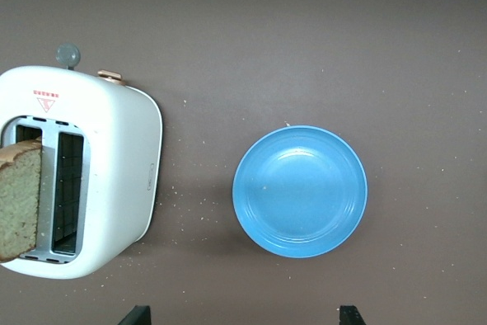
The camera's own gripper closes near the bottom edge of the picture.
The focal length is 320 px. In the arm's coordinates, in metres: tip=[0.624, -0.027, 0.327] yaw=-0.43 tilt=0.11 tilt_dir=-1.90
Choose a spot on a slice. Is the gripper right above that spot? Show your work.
Slice: pixel (21, 157)
Spot straight below the gripper: (257, 190)
Offset right in the image ≈ -0.213 m
Offset up in the image ≈ 0.073 m
Image right, in the arm's axes = (cos(yaw), sin(yaw)) = (cos(-0.43), sin(-0.43)) = (0.909, -0.417)
Image up, in the arm's axes = (-sin(yaw), cos(yaw)) = (0.417, 0.909)
Move = offset right × image right + offset up × image up = -0.213 × (0.909, -0.417) + 0.073 × (0.417, 0.909) = (-0.163, 0.155) m
Target = tip + move = (0.624, -0.027) + (-0.163, 0.155) = (0.461, 0.128) m
Length of the move = √((-0.163)² + 0.155²) = 0.225 m
Lined up (within 0.02 m)? 0.225 ≥ 0.02, so no
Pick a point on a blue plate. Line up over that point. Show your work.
Blue plate: pixel (301, 190)
Spot straight below the gripper: (257, 190)
Offset right in the image ≈ 0.068 m
Offset up in the image ≈ -0.001 m
Image right, in the arm's axes = (cos(yaw), sin(yaw)) = (cos(-0.43), sin(-0.43)) = (0.909, -0.417)
Image up, in the arm's axes = (-sin(yaw), cos(yaw)) = (0.417, 0.909)
Move = offset right × image right + offset up × image up = 0.068 × (0.909, -0.417) + (-0.001) × (0.417, 0.909) = (0.061, -0.029) m
Target = tip + move = (0.624, -0.027) + (0.061, -0.029) = (0.685, -0.056) m
Length of the move = √(0.061² + (-0.029)²) = 0.068 m
Lined up to begin with (within 0.02 m)? 0.068 ≥ 0.02, so no
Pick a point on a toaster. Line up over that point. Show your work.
Toaster: pixel (97, 125)
Spot straight below the gripper: (257, 190)
Offset right in the image ≈ -0.151 m
Offset up in the image ≈ 0.100 m
Image right, in the arm's axes = (cos(yaw), sin(yaw)) = (cos(-0.43), sin(-0.43)) = (0.909, -0.417)
Image up, in the arm's axes = (-sin(yaw), cos(yaw)) = (0.417, 0.909)
Move = offset right × image right + offset up × image up = -0.151 × (0.909, -0.417) + 0.100 × (0.417, 0.909) = (-0.096, 0.154) m
Target = tip + move = (0.624, -0.027) + (-0.096, 0.154) = (0.528, 0.127) m
Length of the move = √((-0.096)² + 0.154²) = 0.181 m
Lined up to begin with (within 0.02 m)? 0.181 ≥ 0.02, so no
